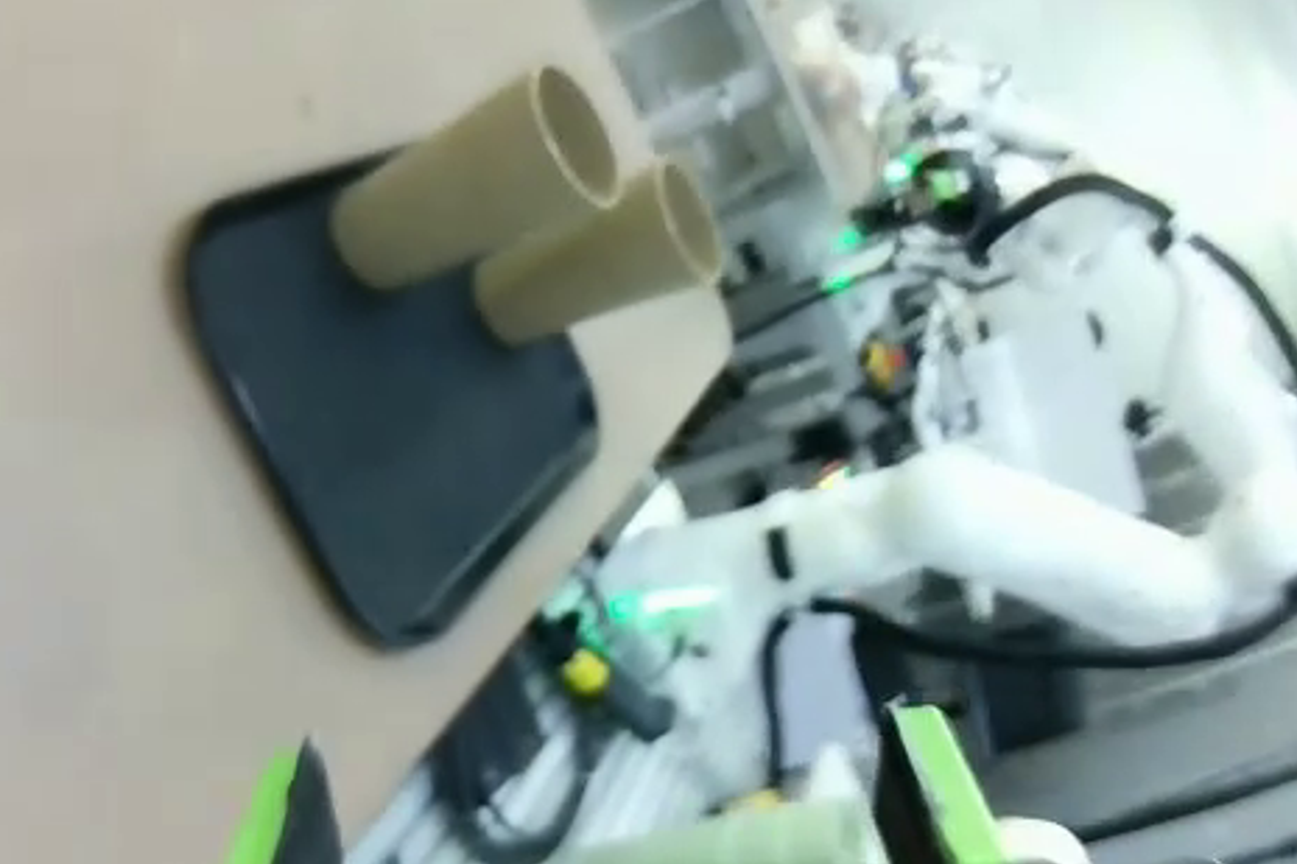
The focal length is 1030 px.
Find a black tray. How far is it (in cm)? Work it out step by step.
Location: (417, 440)
Opposite edges: (284, 183), (502, 554)
Span in the image = sqrt((502 - 284)^2 + (554 - 183)^2) = 430 px
Physical span ≈ 26.3 cm
Distance = focal length * physical span / span in the image = 1030 * 26.3 / 430 = 63.0 cm
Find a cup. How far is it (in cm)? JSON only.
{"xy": [524, 166], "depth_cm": 52.2}
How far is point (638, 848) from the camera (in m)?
0.81
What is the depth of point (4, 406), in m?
0.39
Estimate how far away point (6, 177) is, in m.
0.42
